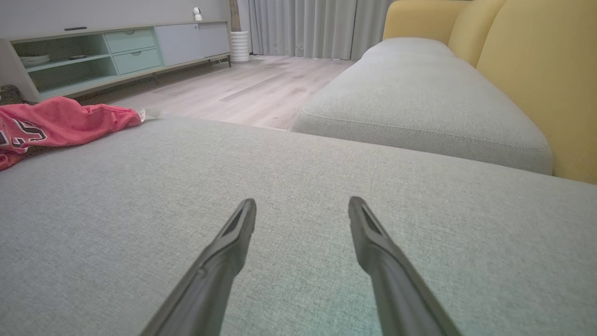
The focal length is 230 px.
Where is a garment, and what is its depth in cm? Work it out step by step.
Pixel: (61, 122)
Edge pixels: (58, 96), (73, 145)
Apparent span = √((73 − 58)² + (145 − 96)²) = 51 px
True span ≈ 7.4 cm
Distance = focal length × true span ÷ apparent span = 230 × 7.4 ÷ 51 = 33.4 cm
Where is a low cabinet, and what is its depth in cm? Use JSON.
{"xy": [117, 52], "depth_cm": 168.7}
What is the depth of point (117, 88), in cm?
203.2
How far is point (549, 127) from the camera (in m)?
0.481
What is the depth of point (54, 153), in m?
0.307
